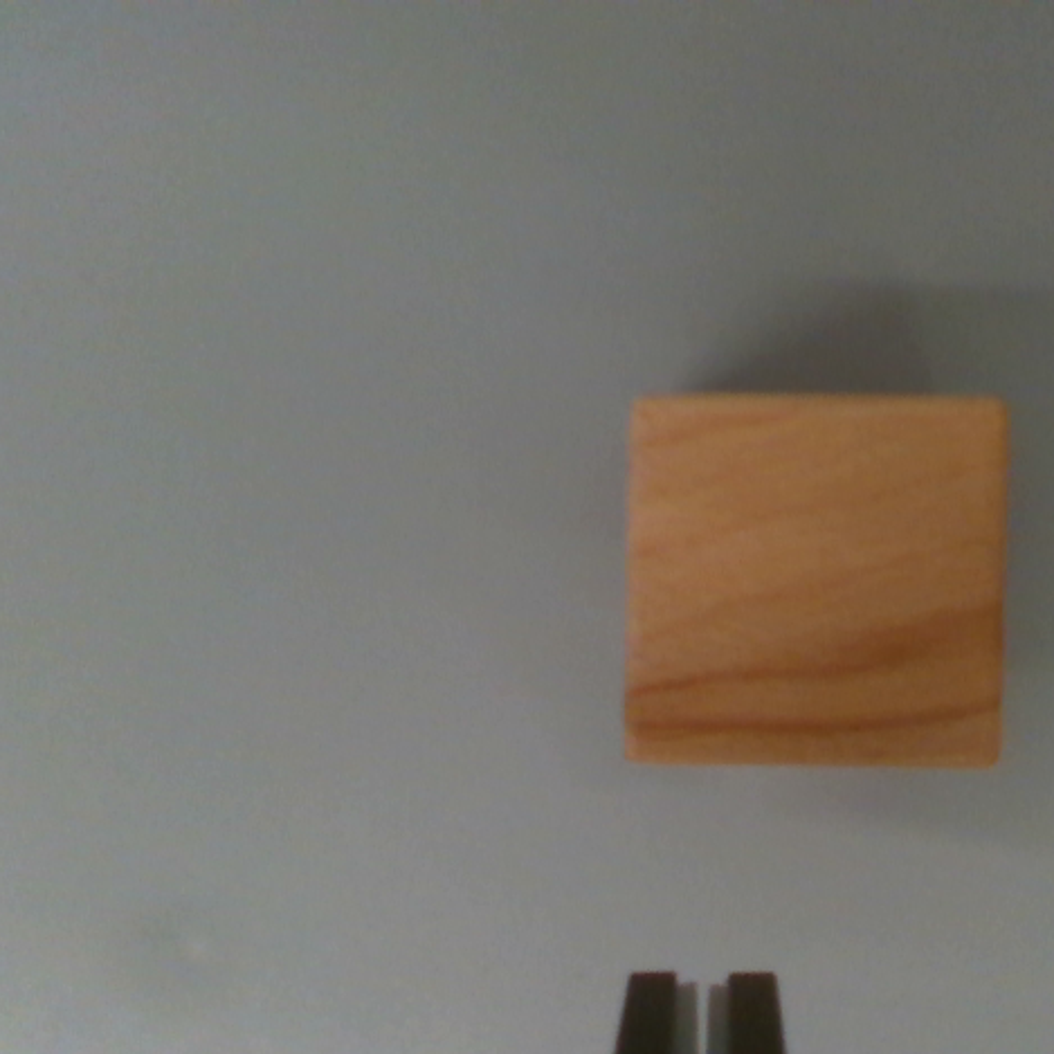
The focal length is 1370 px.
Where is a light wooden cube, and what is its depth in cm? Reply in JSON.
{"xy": [819, 538], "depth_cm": 16.0}
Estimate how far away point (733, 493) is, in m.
0.16
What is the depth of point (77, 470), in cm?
20.3
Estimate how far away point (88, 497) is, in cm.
20.3
